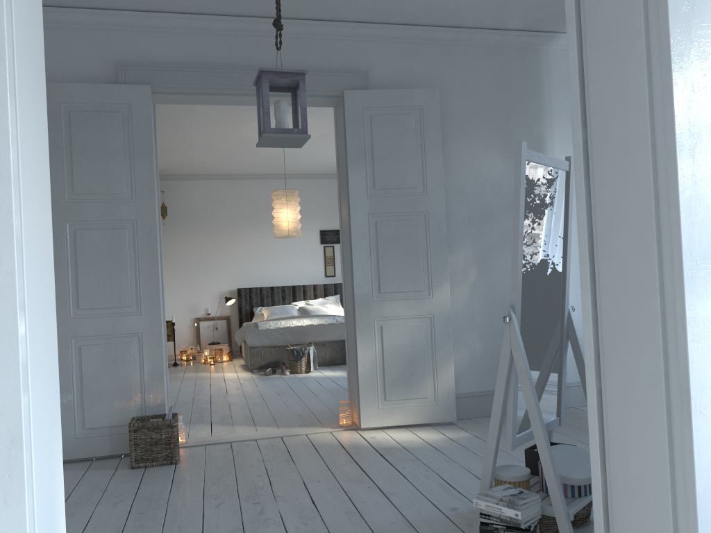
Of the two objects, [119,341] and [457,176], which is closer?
[119,341]

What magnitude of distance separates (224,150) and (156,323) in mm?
4459

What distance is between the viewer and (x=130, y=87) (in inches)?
154

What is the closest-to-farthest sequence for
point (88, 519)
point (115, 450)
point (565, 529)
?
point (565, 529)
point (88, 519)
point (115, 450)

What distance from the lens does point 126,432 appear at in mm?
3856

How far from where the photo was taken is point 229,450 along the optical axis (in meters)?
3.90

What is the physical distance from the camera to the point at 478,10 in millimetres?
4153

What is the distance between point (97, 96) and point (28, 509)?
11.2ft

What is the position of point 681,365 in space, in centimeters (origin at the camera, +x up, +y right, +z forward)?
(-19, 70, 132)

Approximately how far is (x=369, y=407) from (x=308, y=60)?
2.43m

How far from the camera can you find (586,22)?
158 centimetres

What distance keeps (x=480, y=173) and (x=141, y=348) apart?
266cm

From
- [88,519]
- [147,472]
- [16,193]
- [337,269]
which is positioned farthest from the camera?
[337,269]

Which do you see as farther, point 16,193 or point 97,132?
point 97,132

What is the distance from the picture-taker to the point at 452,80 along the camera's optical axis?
451 cm

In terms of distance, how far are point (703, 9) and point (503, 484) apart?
171 cm

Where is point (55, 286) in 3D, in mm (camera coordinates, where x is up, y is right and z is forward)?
(-56, -1839, 3779)

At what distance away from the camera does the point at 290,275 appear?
9.81m

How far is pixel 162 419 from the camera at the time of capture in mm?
3816

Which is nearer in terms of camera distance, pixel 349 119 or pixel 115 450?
pixel 115 450

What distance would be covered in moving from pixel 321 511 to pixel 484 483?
82cm

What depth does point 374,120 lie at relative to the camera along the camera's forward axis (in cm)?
426

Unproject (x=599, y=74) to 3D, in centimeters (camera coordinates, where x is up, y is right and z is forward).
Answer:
(51, 61, 154)
